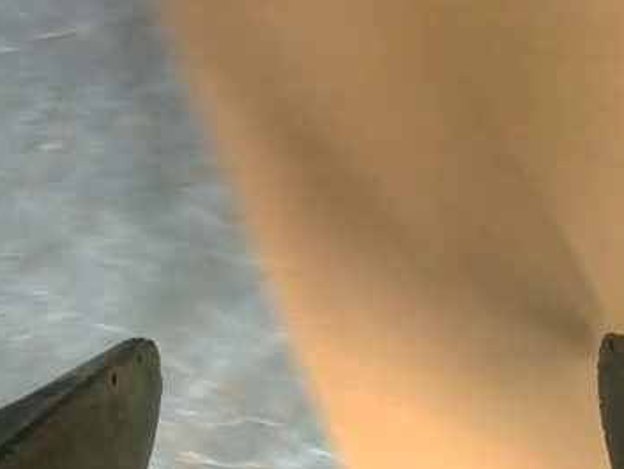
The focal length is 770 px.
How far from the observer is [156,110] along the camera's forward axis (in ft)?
0.526

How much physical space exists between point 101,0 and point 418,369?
0.105 metres

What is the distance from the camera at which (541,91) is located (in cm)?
14.2

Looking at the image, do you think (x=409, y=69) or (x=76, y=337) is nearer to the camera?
(x=409, y=69)

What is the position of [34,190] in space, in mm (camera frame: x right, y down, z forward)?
(-61, -10, 175)

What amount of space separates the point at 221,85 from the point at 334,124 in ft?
0.078

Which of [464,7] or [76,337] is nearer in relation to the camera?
[464,7]

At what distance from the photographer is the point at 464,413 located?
0.611 ft

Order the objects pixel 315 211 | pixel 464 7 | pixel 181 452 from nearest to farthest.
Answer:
pixel 464 7 < pixel 315 211 < pixel 181 452

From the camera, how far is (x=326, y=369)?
0.186m

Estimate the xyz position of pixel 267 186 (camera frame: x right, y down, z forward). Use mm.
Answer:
(-9, -10, 164)

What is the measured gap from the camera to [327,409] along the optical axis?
19.3cm

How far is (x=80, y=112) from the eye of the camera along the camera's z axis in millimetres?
163

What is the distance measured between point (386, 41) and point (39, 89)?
0.236ft

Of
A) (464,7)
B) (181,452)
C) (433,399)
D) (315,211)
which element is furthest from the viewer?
(181,452)

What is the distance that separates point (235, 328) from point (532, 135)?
0.083m

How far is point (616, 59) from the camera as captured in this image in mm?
136

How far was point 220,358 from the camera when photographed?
0.624ft

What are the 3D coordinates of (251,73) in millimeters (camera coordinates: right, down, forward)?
(-11, -31, 153)

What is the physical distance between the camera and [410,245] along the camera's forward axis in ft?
0.542

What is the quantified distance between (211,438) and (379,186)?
88 millimetres

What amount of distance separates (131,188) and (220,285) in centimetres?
2.9
